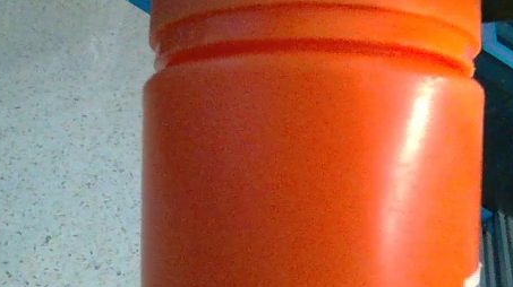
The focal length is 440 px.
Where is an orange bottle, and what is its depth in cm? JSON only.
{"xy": [314, 99], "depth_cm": 4.7}
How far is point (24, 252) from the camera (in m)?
0.329
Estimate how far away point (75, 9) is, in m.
0.586
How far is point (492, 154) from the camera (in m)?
0.675
